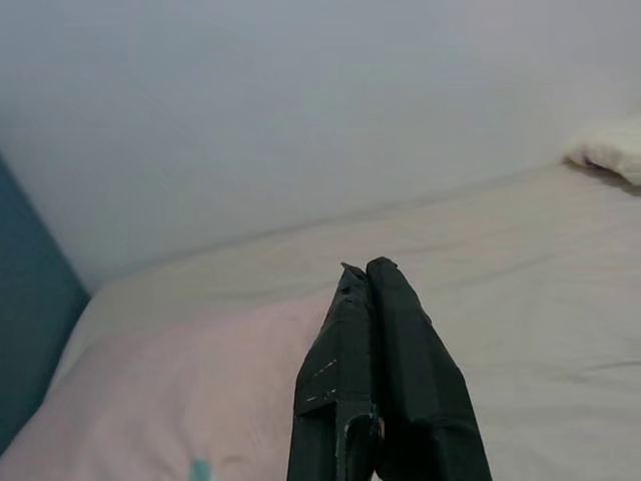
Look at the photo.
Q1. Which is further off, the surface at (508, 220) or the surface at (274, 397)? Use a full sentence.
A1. Between the surface at (508, 220) and the surface at (274, 397), the object deeper in the scene is the surface at (508, 220).

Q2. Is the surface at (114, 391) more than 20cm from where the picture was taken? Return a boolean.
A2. true

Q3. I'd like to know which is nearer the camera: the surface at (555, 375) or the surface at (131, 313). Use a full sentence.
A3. Of the surface at (555, 375) and the surface at (131, 313), the camera is closer to the surface at (555, 375).

